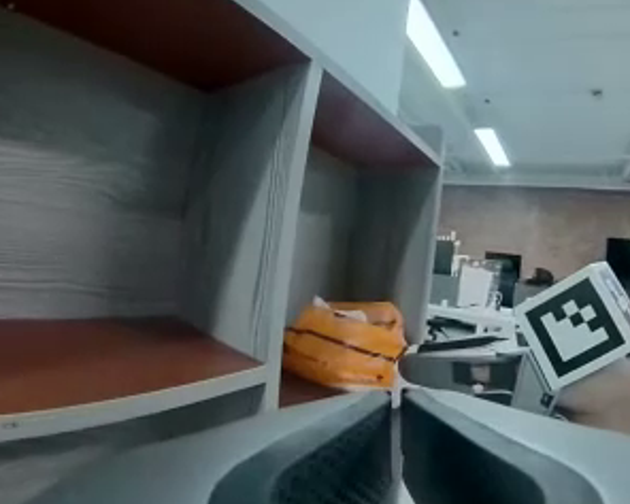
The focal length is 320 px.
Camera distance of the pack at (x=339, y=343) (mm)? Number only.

319

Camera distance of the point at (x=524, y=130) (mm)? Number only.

3284

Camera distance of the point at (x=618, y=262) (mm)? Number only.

3136

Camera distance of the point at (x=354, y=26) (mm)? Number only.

422

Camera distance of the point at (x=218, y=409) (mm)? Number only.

243

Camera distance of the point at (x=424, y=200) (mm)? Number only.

408

